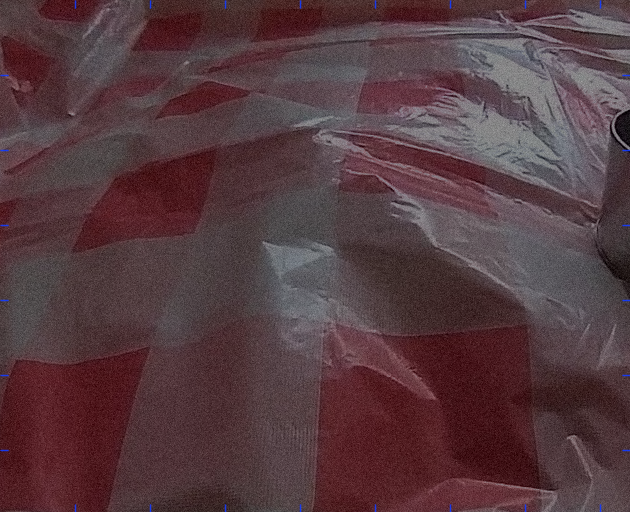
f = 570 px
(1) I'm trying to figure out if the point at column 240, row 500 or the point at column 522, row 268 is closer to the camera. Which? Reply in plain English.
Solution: Should be the point at column 240, row 500.
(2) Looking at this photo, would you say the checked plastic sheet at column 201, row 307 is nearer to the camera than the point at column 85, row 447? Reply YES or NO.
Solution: NO
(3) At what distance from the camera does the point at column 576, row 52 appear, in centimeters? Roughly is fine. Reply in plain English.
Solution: The point at column 576, row 52 sits about 33 centimeters away.
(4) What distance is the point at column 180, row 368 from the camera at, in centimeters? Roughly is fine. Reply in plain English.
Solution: That's 16 centimeters.
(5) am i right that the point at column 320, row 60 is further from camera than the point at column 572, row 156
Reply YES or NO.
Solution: YES
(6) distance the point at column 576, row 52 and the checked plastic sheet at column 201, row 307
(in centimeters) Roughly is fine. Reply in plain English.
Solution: That's roughly 30 centimeters.
